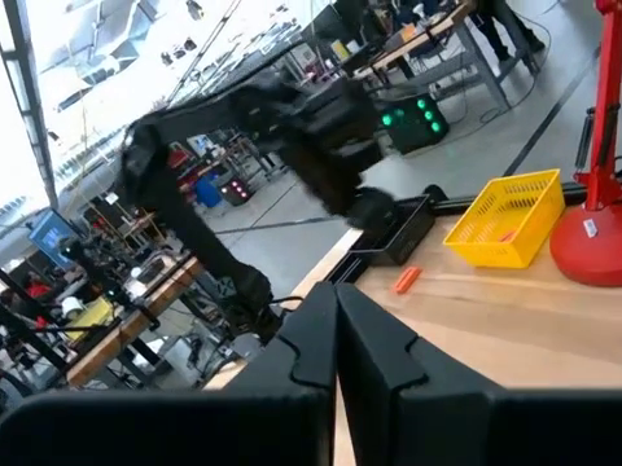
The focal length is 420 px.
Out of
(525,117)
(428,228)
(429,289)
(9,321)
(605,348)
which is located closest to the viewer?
(605,348)

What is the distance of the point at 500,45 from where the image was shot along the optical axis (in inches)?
148.78

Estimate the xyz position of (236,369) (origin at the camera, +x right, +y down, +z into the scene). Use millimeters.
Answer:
(-145, 264, 808)

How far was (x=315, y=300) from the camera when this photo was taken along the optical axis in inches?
3.60

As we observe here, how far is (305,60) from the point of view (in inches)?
197.44

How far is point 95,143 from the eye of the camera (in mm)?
4835

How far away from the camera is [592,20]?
3.79 meters

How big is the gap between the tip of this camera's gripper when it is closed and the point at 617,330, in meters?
0.42

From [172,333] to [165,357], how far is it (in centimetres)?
26.3

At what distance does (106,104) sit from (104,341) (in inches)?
154.34

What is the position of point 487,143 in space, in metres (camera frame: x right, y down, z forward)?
(1.342, -0.686, 3.226)

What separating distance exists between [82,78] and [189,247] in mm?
5023

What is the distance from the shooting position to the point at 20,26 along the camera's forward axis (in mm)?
2342

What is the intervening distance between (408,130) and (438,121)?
27.6cm

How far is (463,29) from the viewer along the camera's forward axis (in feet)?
10.97

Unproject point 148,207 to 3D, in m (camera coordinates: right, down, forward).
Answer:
(-0.246, -0.038, 0.628)

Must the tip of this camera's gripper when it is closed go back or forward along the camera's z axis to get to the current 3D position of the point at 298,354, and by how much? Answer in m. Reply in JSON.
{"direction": "back", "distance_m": 0.042}

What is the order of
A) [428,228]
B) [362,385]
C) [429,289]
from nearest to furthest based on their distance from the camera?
1. [362,385]
2. [429,289]
3. [428,228]

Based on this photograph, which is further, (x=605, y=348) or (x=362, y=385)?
(x=605, y=348)

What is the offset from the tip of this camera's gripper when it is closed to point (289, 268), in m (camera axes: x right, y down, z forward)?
(-0.193, 0.284, 3.468)

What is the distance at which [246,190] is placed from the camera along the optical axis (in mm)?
6283

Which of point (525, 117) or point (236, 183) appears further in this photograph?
point (236, 183)

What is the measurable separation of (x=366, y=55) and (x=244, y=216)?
2.90 metres

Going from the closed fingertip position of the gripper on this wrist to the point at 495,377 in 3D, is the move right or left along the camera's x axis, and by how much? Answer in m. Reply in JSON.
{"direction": "right", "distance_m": 0.191}

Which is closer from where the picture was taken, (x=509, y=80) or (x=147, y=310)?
(x=147, y=310)

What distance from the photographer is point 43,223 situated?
9.893 feet

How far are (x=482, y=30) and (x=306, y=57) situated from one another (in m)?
2.02
